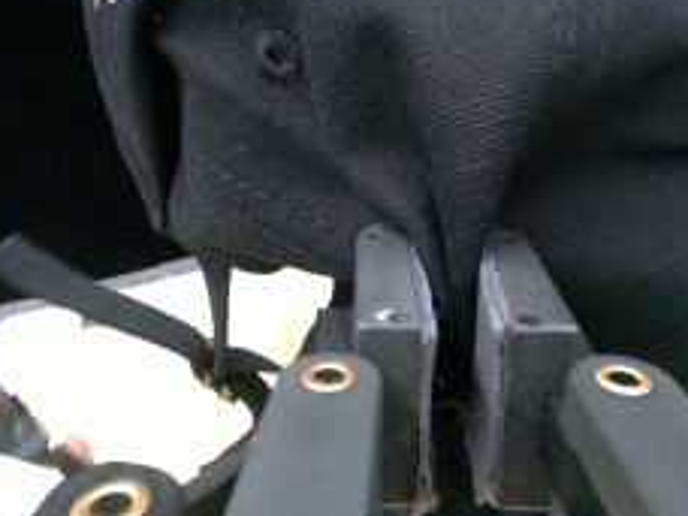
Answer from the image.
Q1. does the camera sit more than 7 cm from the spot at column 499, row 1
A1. Yes

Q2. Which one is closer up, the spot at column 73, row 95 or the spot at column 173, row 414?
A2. The spot at column 173, row 414

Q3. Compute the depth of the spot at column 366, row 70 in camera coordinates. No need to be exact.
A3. About 9 cm

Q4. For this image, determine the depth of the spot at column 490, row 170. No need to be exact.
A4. About 9 cm

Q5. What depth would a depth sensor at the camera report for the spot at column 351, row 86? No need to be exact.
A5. About 10 cm

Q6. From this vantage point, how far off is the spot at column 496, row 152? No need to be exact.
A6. About 9 cm

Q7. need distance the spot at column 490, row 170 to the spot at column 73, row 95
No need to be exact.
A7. About 113 cm

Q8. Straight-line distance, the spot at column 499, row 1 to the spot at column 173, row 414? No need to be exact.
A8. About 45 cm

